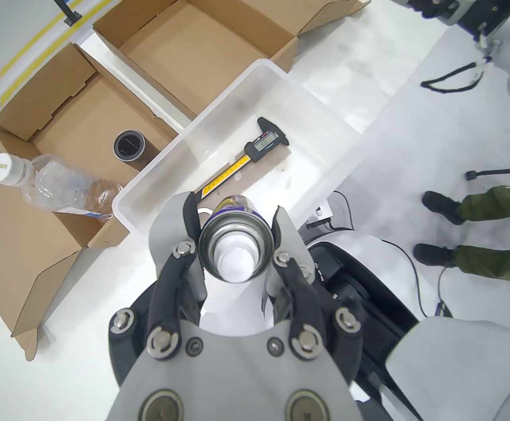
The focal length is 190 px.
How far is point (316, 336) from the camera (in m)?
0.061
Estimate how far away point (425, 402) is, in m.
0.233
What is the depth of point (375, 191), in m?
1.078
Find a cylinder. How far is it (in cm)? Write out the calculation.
Location: (133, 149)
Opposite edges: (122, 161), (145, 137)
Size in the image = √((145 - 122)² + (161 - 137)²) = 33 px
Real size ≈ 4.8 cm
Depth = focal length · real size / size in the image = 190 · 4.8 / 33 = 27.6 cm
